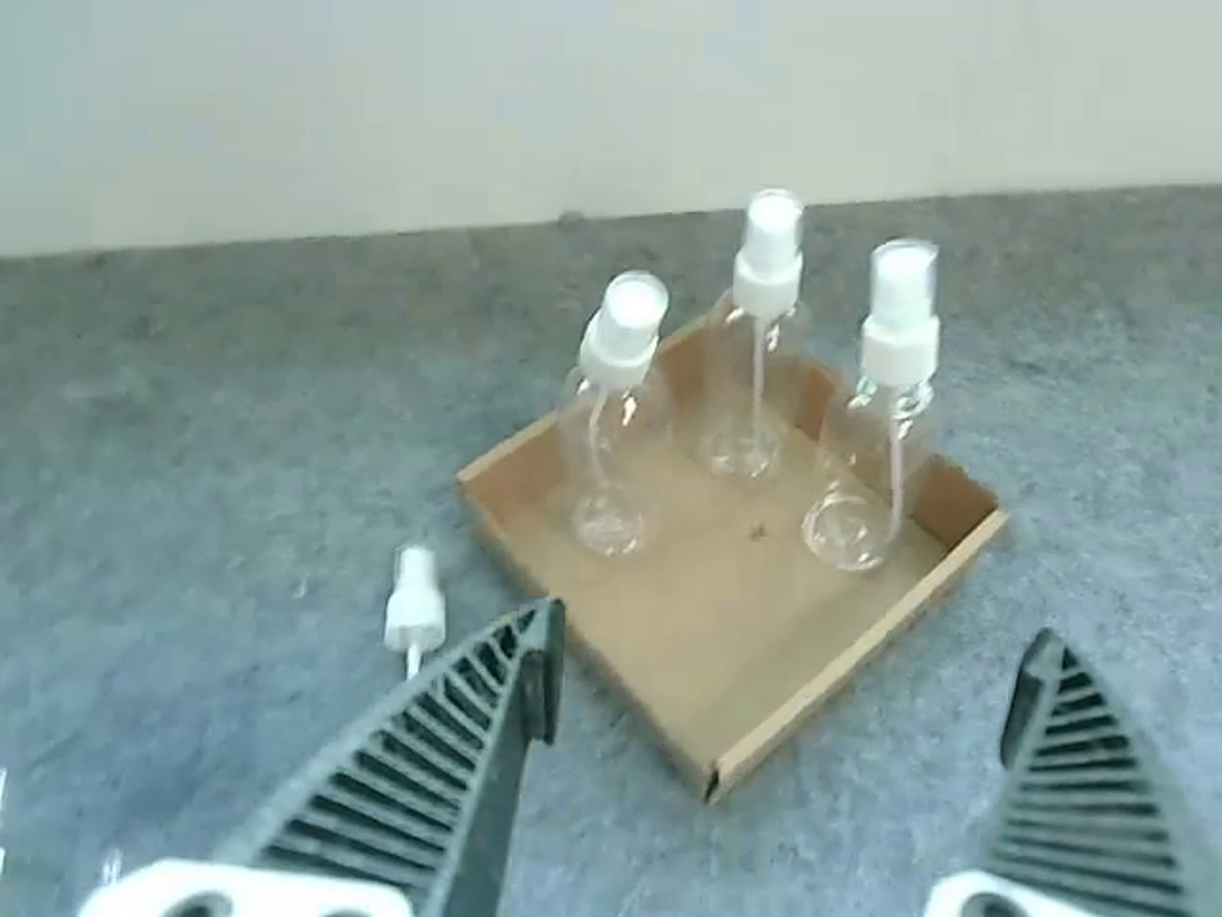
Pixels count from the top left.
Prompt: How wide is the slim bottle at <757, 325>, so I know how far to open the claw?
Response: Roughly 4.0 cm.

